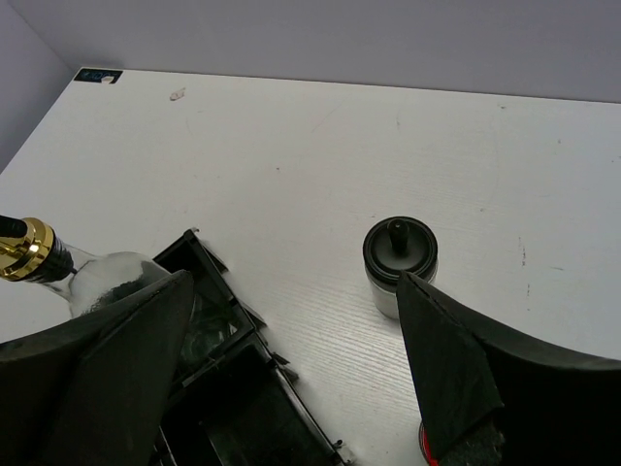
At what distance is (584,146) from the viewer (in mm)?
437

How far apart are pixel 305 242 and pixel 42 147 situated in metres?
0.538

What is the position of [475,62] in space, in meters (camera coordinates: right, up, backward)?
(0.207, 0.221, -0.472)

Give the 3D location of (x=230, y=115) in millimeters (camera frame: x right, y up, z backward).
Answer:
(-126, 193, -593)

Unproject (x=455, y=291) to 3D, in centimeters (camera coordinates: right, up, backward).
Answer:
(15.1, -5.5, -39.6)

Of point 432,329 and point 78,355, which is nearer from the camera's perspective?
point 78,355

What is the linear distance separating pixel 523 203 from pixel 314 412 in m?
0.319

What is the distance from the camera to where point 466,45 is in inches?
17.99

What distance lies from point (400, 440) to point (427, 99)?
1.381 feet

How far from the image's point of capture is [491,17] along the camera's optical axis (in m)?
0.420

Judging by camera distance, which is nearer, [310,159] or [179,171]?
[310,159]

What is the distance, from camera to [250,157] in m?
0.544

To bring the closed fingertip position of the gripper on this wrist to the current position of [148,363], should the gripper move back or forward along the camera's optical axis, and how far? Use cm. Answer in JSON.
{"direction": "back", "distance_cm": 4.0}

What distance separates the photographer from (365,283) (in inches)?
16.59

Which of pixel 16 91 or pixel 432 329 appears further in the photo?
pixel 16 91

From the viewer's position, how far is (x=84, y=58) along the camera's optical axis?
0.729 meters

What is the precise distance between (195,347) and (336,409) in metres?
0.149

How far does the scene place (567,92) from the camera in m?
0.465

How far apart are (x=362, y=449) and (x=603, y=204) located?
35.6 centimetres

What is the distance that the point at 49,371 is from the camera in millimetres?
68

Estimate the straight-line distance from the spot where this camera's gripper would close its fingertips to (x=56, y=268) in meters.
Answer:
0.150

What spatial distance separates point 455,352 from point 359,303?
1.066ft

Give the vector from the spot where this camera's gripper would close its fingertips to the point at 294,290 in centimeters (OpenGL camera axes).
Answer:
(-1.2, -4.3, -28.7)

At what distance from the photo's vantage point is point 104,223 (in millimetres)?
550

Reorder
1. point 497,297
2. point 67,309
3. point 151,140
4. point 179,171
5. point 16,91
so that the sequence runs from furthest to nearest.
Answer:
point 16,91 → point 151,140 → point 179,171 → point 67,309 → point 497,297

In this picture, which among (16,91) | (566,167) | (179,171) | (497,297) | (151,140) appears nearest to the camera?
(497,297)

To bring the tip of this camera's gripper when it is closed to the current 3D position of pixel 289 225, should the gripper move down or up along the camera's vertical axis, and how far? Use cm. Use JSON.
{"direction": "up", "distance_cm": 3.3}
